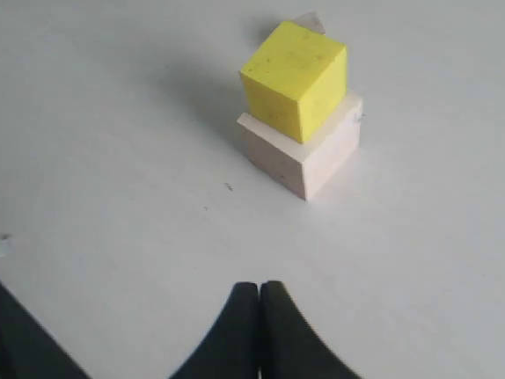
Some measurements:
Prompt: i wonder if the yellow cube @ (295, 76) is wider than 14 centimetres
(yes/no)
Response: no

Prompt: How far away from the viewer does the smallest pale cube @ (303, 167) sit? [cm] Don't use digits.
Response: thirty-seven centimetres

